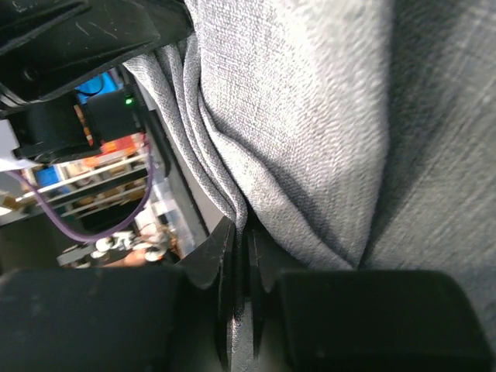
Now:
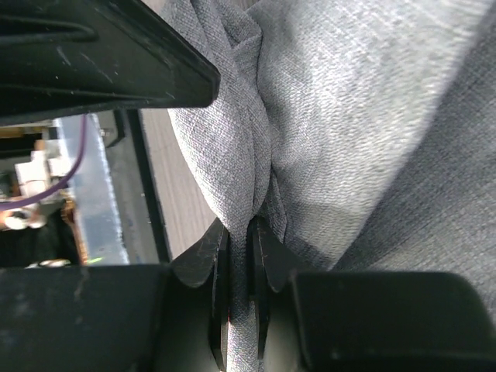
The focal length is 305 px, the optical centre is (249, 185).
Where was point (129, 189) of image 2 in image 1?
[187, 208]
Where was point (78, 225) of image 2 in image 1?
[182, 253]
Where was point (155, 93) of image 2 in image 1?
moved
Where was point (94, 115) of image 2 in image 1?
[157, 158]
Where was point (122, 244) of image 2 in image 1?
hidden
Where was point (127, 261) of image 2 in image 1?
hidden
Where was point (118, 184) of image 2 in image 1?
[182, 206]
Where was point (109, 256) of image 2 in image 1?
hidden
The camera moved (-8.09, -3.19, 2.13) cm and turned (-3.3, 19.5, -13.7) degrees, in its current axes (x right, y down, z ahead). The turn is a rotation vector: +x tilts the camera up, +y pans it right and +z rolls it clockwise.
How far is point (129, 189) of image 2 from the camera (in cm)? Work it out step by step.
Same point in image 1: (187, 208)
Lens distortion: small
Without the rotation = (187, 208) rotated by (3.3, -19.5, 13.7) degrees = (65, 161)
Parallax in x = 65 - 129 = -64 px
Pixels from centre = 65 - 249 = -184 px
Depth = (focal length × move right - pixels from centre × move ahead) / parallax = (305 × (-8.09) - (-184) × 2.13) / (-64) = (-2467.45 - (-391.92)) / (-64) = -2075.53 / (-64) = 32.4 cm
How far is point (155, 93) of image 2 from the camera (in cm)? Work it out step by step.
Same point in image 1: it moved, so can't triangulate
Depth by eye ≈ 8.9 cm
